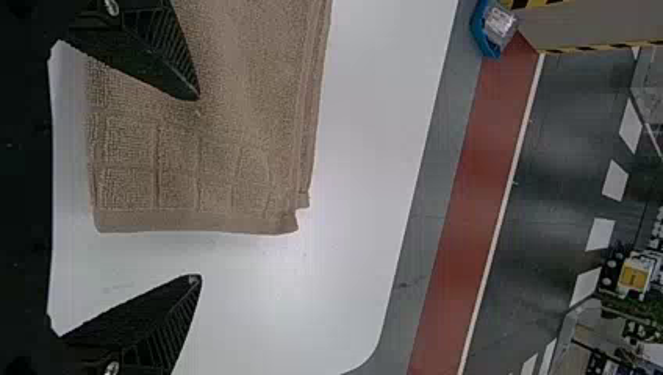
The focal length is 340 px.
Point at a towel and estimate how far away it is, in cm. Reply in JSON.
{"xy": [200, 164], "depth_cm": 24.2}
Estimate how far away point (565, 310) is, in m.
5.302
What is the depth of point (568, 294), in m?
5.192
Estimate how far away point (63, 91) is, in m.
0.200
